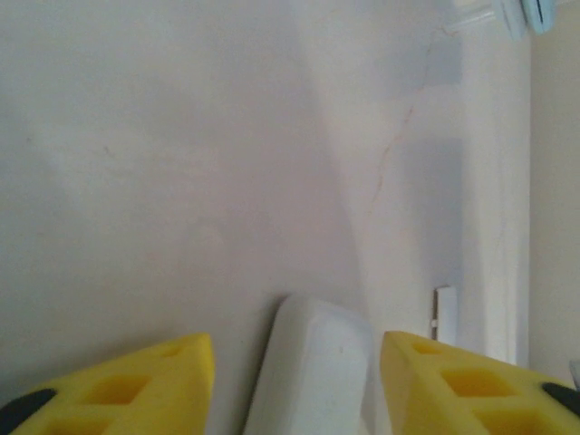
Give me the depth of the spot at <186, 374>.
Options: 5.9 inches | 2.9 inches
2.9 inches
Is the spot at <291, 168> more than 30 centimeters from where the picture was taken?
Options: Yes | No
No
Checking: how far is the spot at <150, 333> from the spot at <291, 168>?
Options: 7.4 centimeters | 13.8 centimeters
7.4 centimeters
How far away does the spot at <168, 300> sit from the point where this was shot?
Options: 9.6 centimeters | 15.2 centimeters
9.6 centimeters
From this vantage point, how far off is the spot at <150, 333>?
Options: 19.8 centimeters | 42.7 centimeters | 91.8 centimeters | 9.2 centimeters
9.2 centimeters
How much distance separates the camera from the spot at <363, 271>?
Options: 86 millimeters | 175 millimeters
175 millimeters
